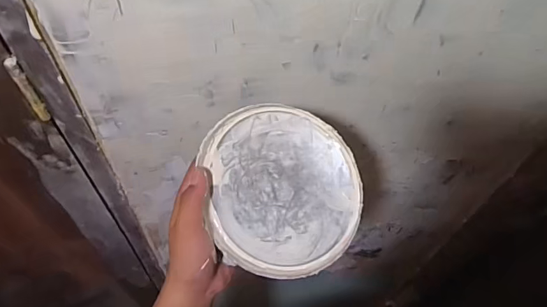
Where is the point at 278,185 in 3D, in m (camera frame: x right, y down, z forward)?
(0.004, 0.028, 0.374)

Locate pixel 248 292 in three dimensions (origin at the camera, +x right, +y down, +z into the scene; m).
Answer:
(-0.083, 0.470, 1.426)

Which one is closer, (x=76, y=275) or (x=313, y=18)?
(x=313, y=18)

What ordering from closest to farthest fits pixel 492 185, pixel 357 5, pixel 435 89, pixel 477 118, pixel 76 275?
pixel 357 5 → pixel 435 89 → pixel 477 118 → pixel 492 185 → pixel 76 275

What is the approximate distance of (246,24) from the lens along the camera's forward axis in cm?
38.1

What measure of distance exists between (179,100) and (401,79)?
0.241 meters

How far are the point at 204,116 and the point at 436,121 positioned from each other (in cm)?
28.4

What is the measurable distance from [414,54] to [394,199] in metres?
0.333

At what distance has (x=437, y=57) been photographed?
1.421ft

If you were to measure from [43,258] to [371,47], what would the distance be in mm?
1860

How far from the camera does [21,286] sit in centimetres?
182.2

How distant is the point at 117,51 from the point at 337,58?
0.210 metres

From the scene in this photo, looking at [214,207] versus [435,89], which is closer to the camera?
[214,207]

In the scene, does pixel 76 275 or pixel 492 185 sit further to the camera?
pixel 76 275

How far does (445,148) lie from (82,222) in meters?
0.565

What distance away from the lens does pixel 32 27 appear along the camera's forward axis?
1.177 ft

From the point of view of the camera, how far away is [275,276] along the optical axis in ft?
1.226

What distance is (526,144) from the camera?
1.931 ft

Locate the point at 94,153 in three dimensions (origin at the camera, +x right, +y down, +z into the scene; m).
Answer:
(-0.217, 0.000, 0.514)

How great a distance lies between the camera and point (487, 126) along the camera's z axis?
0.550m

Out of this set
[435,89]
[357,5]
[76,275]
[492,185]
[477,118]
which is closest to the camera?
[357,5]

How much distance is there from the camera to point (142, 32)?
0.375 meters

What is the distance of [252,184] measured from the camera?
0.383 m
